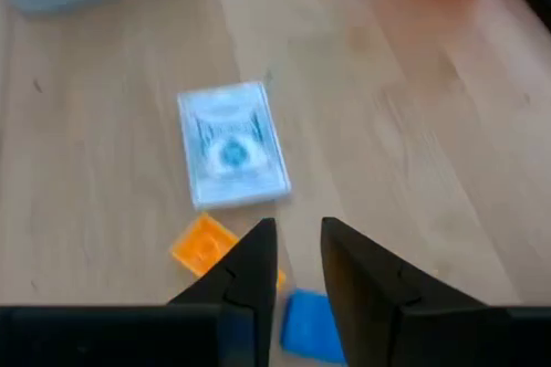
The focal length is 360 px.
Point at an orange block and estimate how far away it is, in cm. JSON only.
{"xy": [206, 243], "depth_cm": 21.8}
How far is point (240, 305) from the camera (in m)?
0.057
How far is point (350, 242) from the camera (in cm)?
8.5
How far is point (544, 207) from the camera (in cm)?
26.0
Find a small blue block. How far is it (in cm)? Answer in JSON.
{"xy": [309, 334], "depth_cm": 18.9}
